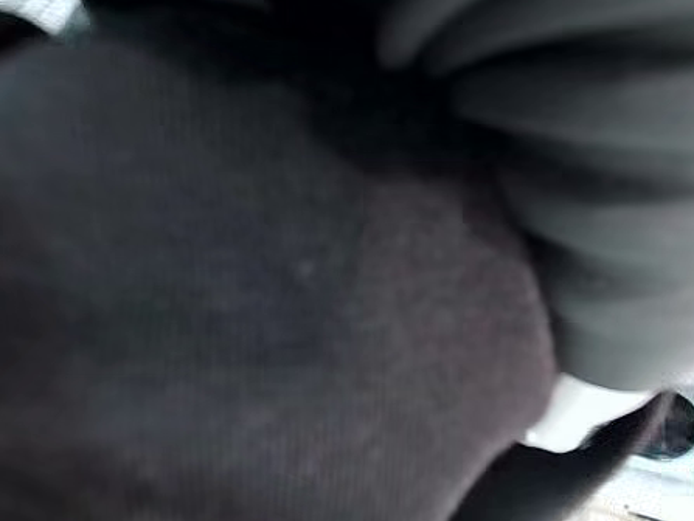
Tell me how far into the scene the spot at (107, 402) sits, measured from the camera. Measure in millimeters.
71 mm
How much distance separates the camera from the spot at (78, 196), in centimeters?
7.7 cm
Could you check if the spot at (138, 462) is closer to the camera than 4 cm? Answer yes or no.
no
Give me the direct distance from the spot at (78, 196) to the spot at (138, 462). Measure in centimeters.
4.2 cm
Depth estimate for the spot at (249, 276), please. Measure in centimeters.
7.9 cm
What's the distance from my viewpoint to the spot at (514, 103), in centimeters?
6.3 cm
